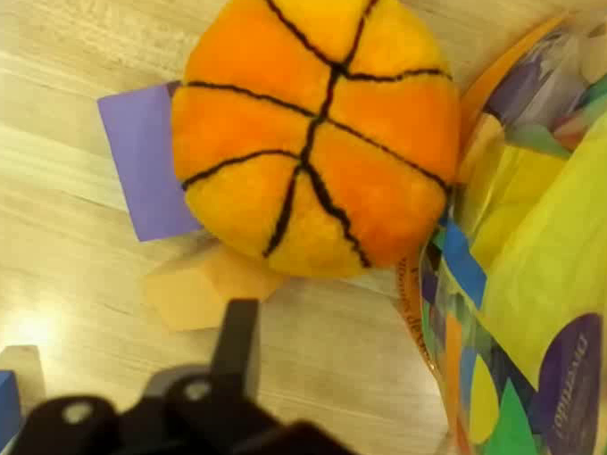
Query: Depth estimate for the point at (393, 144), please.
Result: 26.5 cm
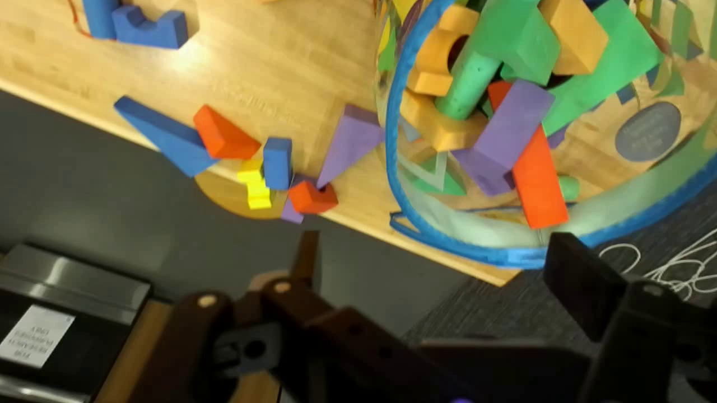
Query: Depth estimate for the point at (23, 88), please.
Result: 59.7 cm
